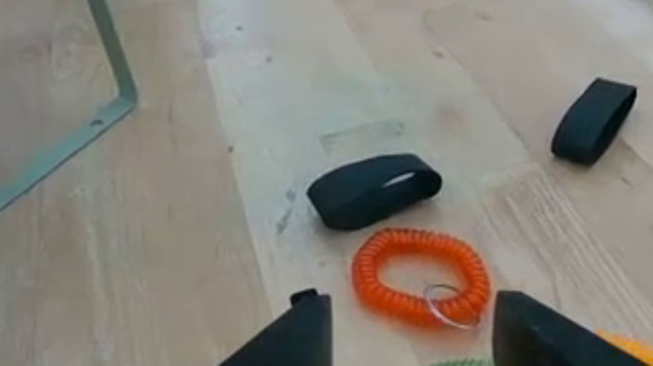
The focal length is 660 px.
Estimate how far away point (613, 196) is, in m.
0.296
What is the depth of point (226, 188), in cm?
31.6
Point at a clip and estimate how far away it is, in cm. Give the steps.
Location: (375, 192)
Opposite edges: (319, 211), (427, 164)
Size in the image = sqrt((427 - 319)**2 + (211 - 164)**2) = 118 px
Physical size ~ 5.3 cm
Depth = focal length * physical size / size in the image = 660 * 5.3 / 118 = 29.6 cm
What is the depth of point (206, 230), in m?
0.297
